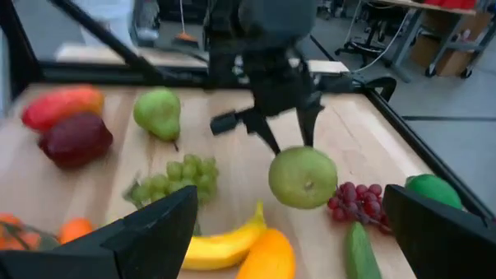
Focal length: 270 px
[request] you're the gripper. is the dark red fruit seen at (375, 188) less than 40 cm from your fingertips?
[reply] Yes.
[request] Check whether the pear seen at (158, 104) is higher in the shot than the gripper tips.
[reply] Yes.
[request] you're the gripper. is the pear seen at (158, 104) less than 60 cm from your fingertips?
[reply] Yes.
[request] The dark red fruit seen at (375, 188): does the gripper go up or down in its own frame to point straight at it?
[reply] Down.
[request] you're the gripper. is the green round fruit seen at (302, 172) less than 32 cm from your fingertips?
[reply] Yes.
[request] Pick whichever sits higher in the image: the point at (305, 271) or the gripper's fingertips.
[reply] The gripper's fingertips.
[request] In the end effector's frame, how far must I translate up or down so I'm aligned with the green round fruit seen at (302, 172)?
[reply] 6.7 cm down.
